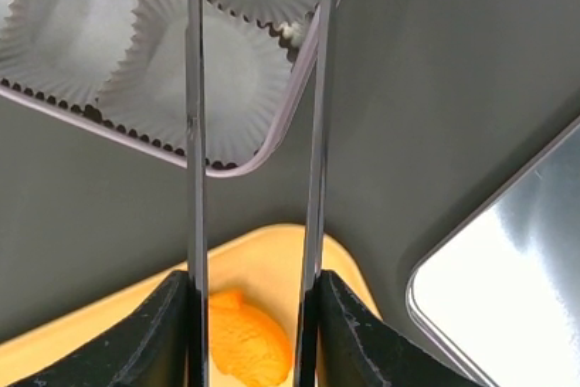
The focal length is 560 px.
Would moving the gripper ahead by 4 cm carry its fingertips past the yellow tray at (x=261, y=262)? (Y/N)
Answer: N
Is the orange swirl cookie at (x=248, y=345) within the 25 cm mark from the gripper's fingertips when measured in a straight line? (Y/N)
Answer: Y
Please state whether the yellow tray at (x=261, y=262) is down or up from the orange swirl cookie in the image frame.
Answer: up
